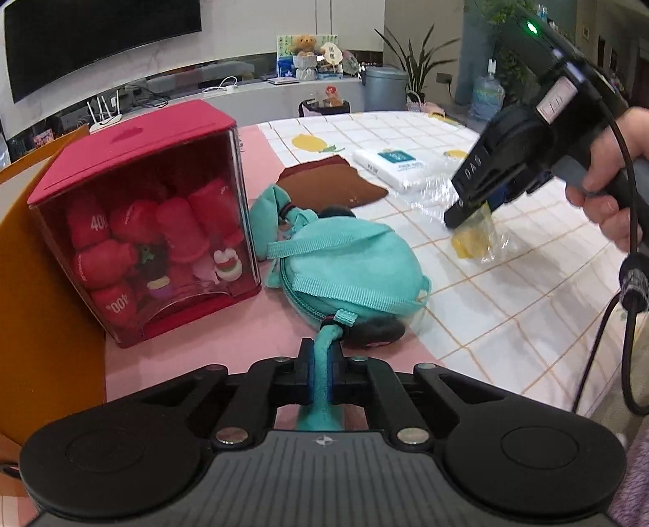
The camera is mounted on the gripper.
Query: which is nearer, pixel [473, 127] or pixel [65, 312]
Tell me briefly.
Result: Pixel [65, 312], it seems.
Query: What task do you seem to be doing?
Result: Gripping a soft bag's strap
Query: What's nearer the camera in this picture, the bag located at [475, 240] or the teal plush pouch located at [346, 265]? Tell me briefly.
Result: The teal plush pouch.
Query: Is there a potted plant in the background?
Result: Yes, a leafy green one
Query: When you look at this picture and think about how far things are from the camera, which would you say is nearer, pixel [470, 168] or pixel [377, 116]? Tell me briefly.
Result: Pixel [470, 168].
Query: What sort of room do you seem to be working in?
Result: It looks like an indoor living area with a television on the wall.
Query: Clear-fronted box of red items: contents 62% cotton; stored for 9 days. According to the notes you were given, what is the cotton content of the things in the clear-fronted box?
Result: 62%
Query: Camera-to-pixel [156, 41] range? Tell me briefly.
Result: Maybe 42.4 inches.
